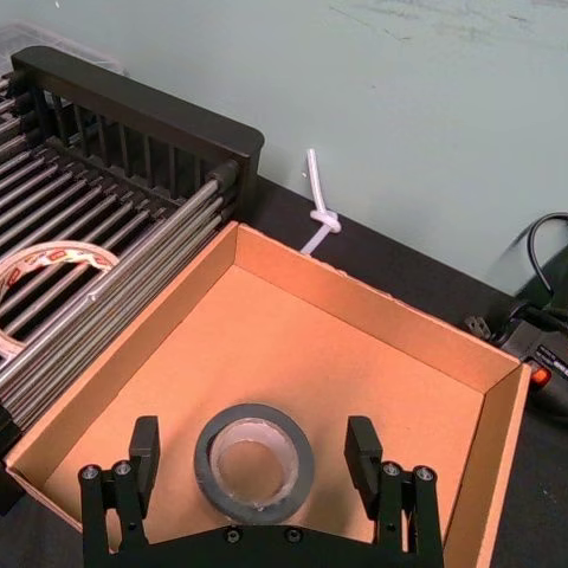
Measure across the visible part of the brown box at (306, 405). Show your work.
Real size ≈ 21.5 cm
Edges: (94, 363), (514, 447)
Size in pixels = √((514 - 94)² + (447 - 363)²) = 428 px
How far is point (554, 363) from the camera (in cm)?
26.6
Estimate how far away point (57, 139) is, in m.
0.400
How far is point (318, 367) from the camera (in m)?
0.294
